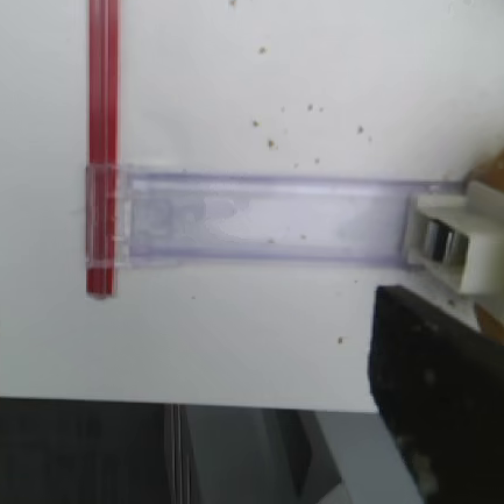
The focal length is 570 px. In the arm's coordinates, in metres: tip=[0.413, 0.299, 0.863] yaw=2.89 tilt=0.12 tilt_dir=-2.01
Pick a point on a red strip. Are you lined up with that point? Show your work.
Red strip: pixel (104, 221)
Where the gripper would land: (173, 204)
Offset right in the picture ≈ -0.026 m
Offset up in the picture ≈ -0.007 m
Picture right, in the arm's axes = (cos(yaw), sin(yaw)) = (cos(2.89), sin(2.89)) = (-0.969, 0.249)
Picture up, in the arm's axes = (-sin(yaw), cos(yaw)) = (-0.249, -0.969)
Move = offset right × picture right + offset up × picture up = -0.026 × (-0.969, 0.249) + (-0.007) × (-0.249, -0.969) = (0.027, 0.000) m
Goal = tip + move = (0.413, 0.299) + (0.027, 0.000) = (0.440, 0.299) m
Distance to move = √(0.027² + 0.000²) = 0.027 m
Lined up (within 0.02 m)? 0.027 ≥ 0.02, so no
